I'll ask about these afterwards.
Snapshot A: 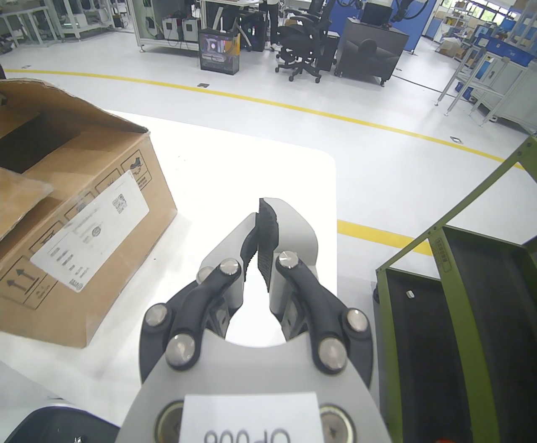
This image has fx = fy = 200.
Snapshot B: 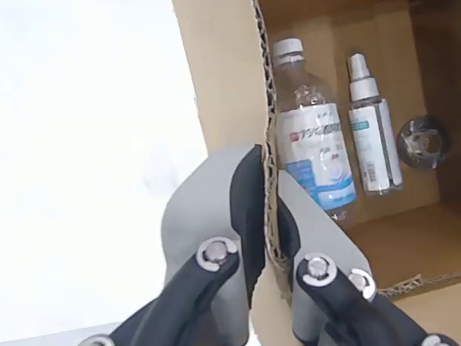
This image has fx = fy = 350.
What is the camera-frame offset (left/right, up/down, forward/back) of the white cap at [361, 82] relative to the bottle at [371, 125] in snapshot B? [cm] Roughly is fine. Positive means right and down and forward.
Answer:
(-1, -4, +0)
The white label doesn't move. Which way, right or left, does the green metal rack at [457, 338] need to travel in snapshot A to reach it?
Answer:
left
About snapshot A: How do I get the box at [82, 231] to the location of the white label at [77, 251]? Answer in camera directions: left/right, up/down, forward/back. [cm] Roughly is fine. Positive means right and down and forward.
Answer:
(-1, +2, +0)
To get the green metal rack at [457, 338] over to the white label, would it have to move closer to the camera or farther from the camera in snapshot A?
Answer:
closer
